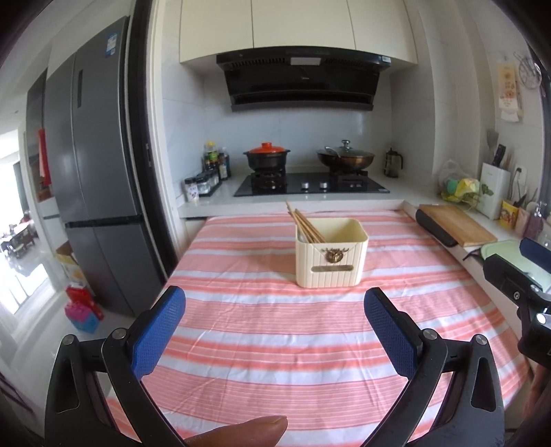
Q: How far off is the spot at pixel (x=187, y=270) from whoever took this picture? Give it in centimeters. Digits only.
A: 56.7
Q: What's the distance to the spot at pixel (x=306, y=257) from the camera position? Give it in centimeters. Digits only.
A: 45.0
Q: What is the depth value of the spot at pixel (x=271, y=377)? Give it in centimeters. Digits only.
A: 29.0
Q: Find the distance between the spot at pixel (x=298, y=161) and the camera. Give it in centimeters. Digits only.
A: 135.4
